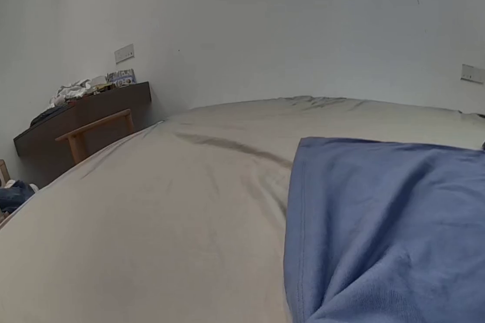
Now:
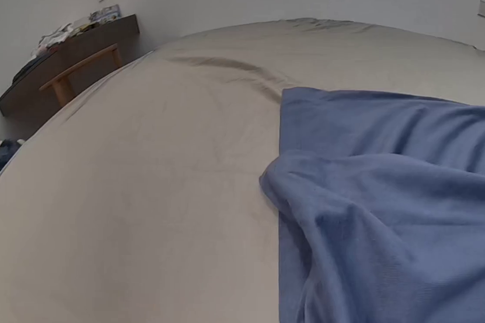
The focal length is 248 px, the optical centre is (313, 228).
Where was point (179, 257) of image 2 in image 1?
[179, 314]
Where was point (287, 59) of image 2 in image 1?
[282, 141]
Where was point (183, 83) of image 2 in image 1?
[189, 160]
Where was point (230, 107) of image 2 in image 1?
[229, 188]
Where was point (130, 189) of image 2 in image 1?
[141, 253]
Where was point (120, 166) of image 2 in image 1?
[132, 232]
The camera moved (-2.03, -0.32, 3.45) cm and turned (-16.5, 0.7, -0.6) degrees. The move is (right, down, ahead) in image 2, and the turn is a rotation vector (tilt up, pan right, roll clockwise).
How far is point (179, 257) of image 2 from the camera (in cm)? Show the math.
In image 1: (179, 314)
Lens distortion: too large to triangulate
Estimated depth ≈ 14.5 cm
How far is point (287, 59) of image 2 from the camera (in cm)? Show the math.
In image 1: (282, 141)
Lens distortion: too large to triangulate
Estimated depth ≈ 41.8 cm
